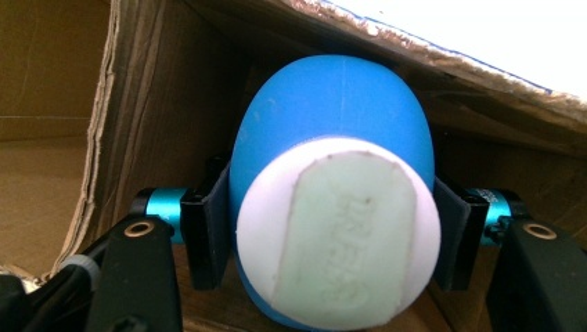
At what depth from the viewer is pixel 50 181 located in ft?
0.455

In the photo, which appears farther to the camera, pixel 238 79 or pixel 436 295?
pixel 238 79

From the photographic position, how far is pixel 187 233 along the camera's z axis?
7.7cm

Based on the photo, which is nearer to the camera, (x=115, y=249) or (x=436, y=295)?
(x=115, y=249)

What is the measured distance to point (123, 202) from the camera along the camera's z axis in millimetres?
86

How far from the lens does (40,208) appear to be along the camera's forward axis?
11.8 cm

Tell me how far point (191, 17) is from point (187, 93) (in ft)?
0.098

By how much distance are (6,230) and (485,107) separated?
16.0 cm

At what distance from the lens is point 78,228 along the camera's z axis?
8.0 centimetres

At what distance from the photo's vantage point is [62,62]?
17.7 cm

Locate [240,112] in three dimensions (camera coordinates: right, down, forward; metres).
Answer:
(-0.040, -0.040, 0.227)

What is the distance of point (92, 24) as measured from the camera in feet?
0.617

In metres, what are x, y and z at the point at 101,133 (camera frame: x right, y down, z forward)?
(-0.051, -0.009, 0.080)

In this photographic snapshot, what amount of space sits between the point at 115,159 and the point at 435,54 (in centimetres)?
9.1

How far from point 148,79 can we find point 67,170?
9.7cm

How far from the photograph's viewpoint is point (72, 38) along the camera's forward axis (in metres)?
0.178

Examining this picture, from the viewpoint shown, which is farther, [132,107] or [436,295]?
[436,295]
